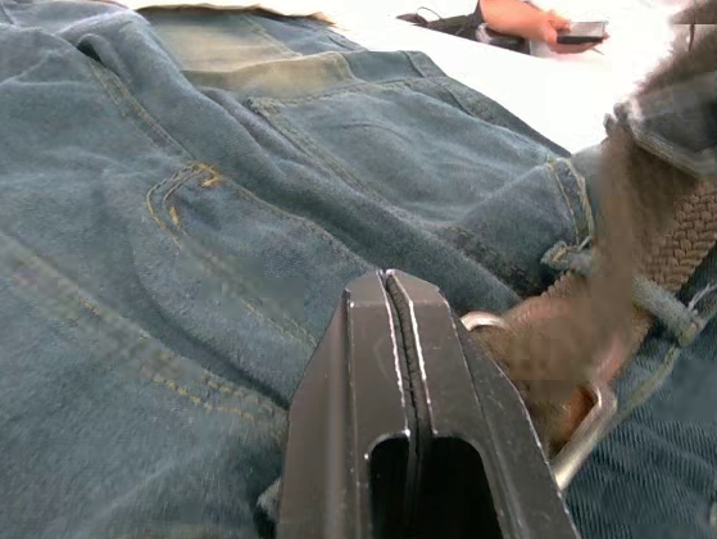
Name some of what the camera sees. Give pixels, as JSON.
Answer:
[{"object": "silver buckle", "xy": [582, 426]}]

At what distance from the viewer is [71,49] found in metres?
0.253

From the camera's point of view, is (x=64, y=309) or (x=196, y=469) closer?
(x=196, y=469)

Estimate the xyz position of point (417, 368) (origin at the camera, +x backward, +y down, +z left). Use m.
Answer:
(-0.066, 0.013, -0.008)

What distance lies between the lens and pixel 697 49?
0.321 ft

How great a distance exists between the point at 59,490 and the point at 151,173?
0.429 ft

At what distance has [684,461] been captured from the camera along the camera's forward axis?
13.6 cm

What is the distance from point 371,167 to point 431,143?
53 mm

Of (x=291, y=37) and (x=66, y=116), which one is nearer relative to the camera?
(x=66, y=116)

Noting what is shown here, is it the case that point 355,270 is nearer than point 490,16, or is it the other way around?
point 355,270

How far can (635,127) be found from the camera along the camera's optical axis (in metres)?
0.100

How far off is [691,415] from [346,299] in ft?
0.420

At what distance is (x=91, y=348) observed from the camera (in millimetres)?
134

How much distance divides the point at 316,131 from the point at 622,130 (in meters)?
0.187

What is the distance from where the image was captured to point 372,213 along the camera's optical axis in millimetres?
193

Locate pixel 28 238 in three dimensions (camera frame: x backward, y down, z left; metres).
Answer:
(-0.163, -0.010, 0.110)

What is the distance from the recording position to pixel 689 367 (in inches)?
6.36

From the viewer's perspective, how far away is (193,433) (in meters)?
0.118
